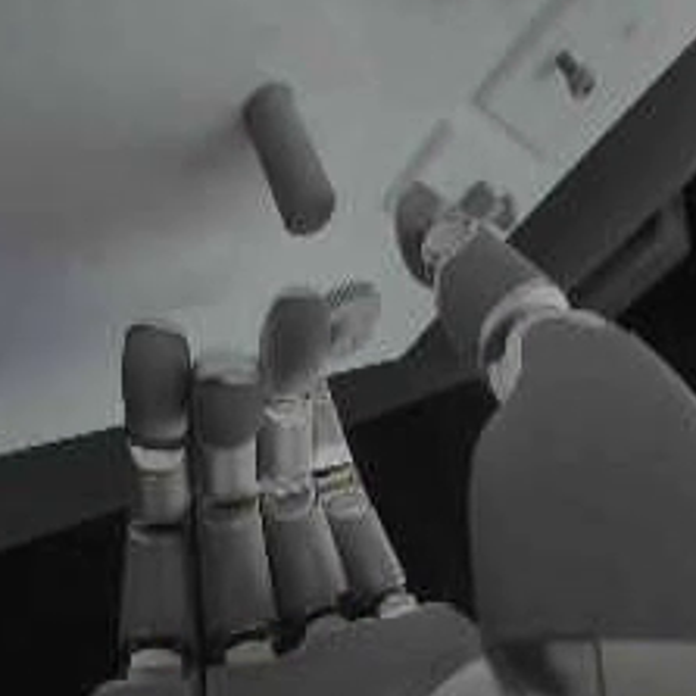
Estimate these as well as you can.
Query: Can you tell how far the dark cylinder located at x=291, y=157 is from the camera? Give it in inches.
Result: Maybe 4.4 inches.
Query: The point at x=307, y=163 vs the point at x=666, y=107: is the first one farther from the camera?
Result: no
Query: Give me the range from the camera to the point at x=344, y=372. Give it in inches.
Result: About 15.1 inches from the camera.
Query: Please tell me the depth of the point at x=104, y=29 as seen from the camera. Give it in inches.
Result: Close to 3.6 inches.
Query: How far from the camera would you say the point at x=304, y=182 is? Give it in inches.
Result: Around 4.3 inches.
Query: Figure out the depth difference between the point at x=588, y=179 and the closer point at x=644, y=1
Give it in inches.
Result: By about 6.8 inches.
